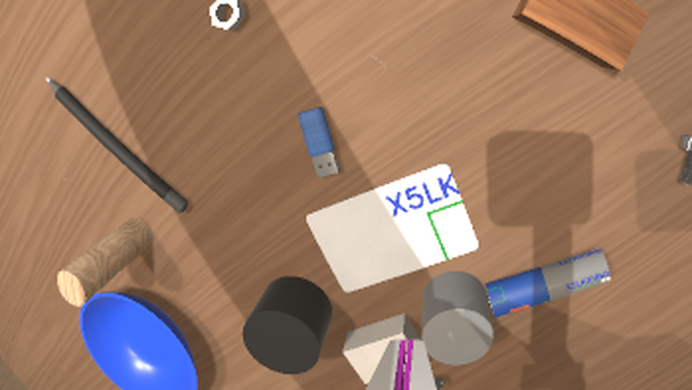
Give me the direct distance from the battery at 548,282 to the block at 374,341.
106 millimetres

Estimate how far from the lens the nut at 218,12 is.
216 millimetres

quick q: the cylinder at 455,319 farther from cam than the block at 374,341? Write 1 for yes and 0 for no.
0

